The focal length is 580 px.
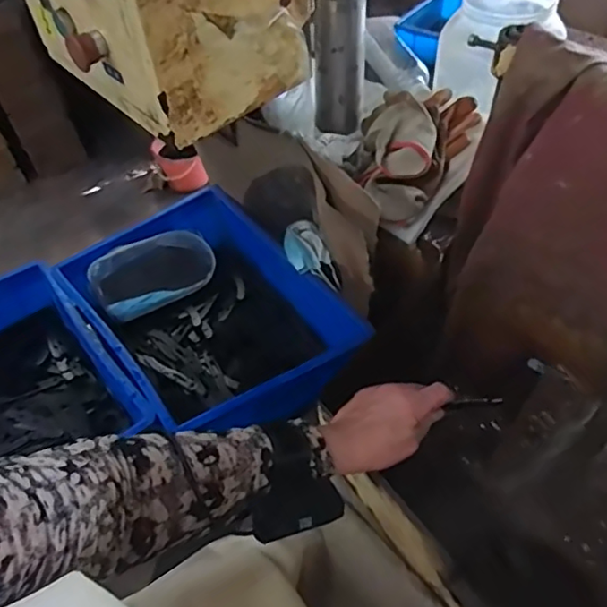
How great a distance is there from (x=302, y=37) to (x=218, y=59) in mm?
115

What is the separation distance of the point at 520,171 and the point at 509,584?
0.455 m

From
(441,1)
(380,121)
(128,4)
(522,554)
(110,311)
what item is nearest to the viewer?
(128,4)

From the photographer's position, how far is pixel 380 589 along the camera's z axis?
624 mm

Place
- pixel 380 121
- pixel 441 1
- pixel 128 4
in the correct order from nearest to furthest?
1. pixel 128 4
2. pixel 380 121
3. pixel 441 1

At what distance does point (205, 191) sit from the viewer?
0.976 m

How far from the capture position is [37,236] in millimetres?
2080

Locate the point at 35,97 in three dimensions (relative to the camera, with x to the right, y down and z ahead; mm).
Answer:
(-939, -722, 2036)

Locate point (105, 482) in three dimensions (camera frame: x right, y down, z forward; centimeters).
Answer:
(-12.9, 11.6, 37.8)

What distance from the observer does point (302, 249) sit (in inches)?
32.82

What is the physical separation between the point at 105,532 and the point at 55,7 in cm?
54.9

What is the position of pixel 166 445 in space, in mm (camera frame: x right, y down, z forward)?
(-100, 104, 428)

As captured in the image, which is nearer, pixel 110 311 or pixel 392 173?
pixel 392 173

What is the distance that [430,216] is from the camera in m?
0.714

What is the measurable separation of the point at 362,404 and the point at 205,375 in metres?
0.361

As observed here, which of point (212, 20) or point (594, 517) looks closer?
point (212, 20)

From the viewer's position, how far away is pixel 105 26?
23.09 inches

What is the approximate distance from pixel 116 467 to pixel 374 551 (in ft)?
1.178

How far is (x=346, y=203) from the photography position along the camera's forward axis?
67.5 cm

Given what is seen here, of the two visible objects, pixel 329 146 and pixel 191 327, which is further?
pixel 191 327

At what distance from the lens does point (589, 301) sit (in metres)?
0.540

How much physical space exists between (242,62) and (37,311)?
57.2cm

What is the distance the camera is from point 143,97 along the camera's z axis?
1.933 feet
